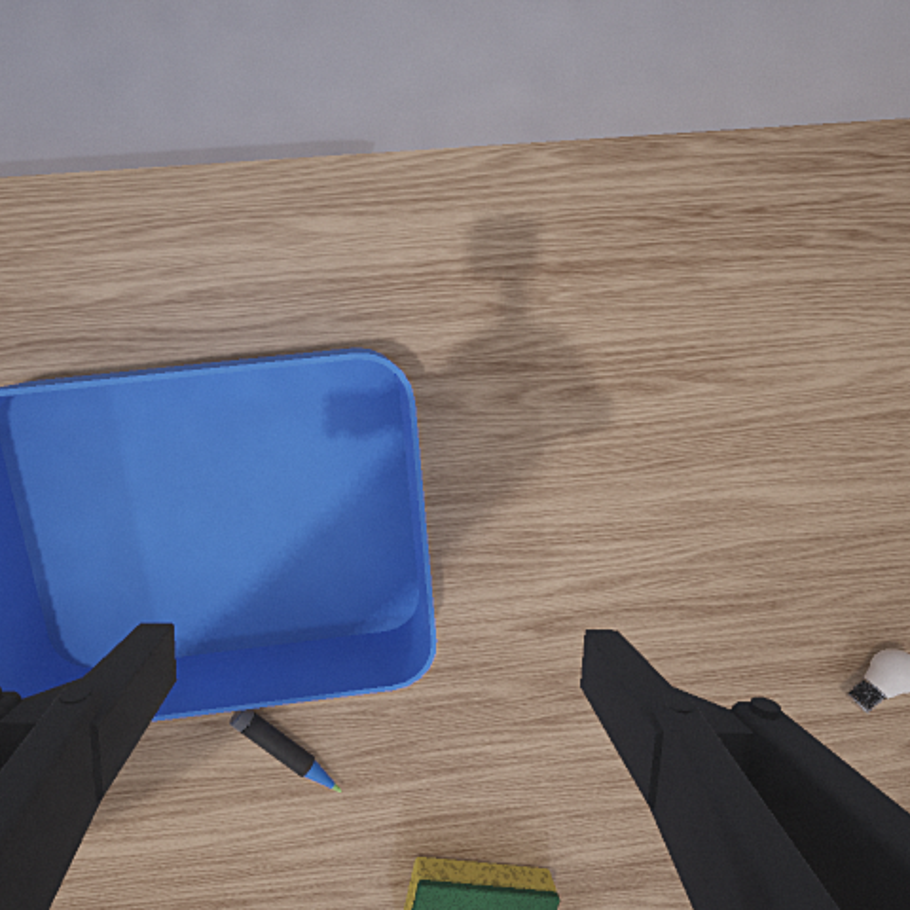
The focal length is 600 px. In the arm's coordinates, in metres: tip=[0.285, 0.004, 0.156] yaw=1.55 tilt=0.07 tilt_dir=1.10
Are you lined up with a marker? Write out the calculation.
Marker: pixel (281, 747)
Spot straight below the gripper: (360, 448)
Offset right in the image ~ -0.049 m
Offset up in the image ~ -0.198 m
Image right, in the arm's axes = (cos(yaw), sin(yaw)) = (cos(1.55), sin(1.55)) = (0.021, 1.000)
Image up, in the arm's axes = (-sin(yaw), cos(yaw)) = (-1.000, 0.021)
Move = offset right * image right + offset up * image up = -0.049 * (0.021, 1.000) + (-0.198) * (-1.000, 0.021) = (0.197, -0.053) m
Target = tip + move = (0.285, 0.004) + (0.197, -0.053) = (0.482, -0.049) m
Length of the move = sqrt(0.197**2 + (-0.053)**2) = 0.204 m
Lined up (within 0.02 m)? 0.204 >= 0.02, so no
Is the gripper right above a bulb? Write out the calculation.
Bulb: pixel (886, 679)
Spot straight below the gripper: (360, 448)
Offset right in the image ~ 0.355 m
Offset up in the image ~ -0.153 m
Image right, in the arm's axes = (cos(yaw), sin(yaw)) = (cos(1.55), sin(1.55)) = (0.021, 1.000)
Image up, in the arm's axes = (-sin(yaw), cos(yaw)) = (-1.000, 0.021)
Move = offset right * image right + offset up * image up = 0.355 * (0.021, 1.000) + (-0.153) * (-1.000, 0.021) = (0.160, 0.352) m
Target = tip + move = (0.285, 0.004) + (0.160, 0.352) = (0.445, 0.356) m
Length of the move = sqrt(0.160**2 + 0.352**2) = 0.387 m
Lined up (within 0.02 m)? 0.387 >= 0.02, so no
